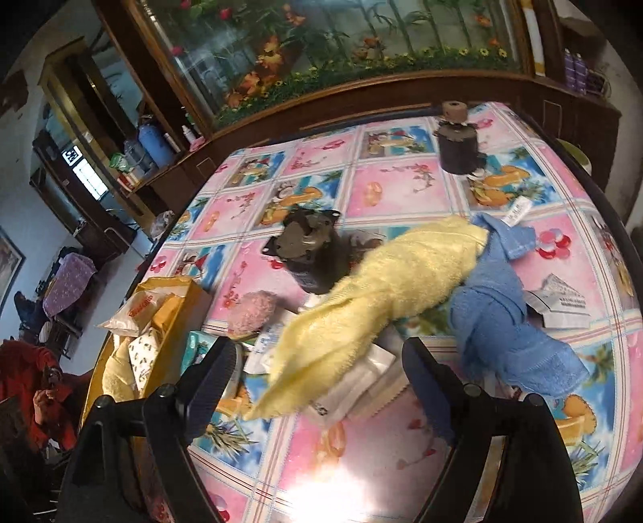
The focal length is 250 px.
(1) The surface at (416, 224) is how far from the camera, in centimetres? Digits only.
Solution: 24.9
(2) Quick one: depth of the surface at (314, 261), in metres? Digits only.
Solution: 0.204
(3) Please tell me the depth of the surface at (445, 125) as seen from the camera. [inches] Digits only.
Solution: 10.0
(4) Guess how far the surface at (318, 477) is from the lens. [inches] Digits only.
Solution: 5.4
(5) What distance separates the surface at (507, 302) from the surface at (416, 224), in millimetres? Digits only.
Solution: 142
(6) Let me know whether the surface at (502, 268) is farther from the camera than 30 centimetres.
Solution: no
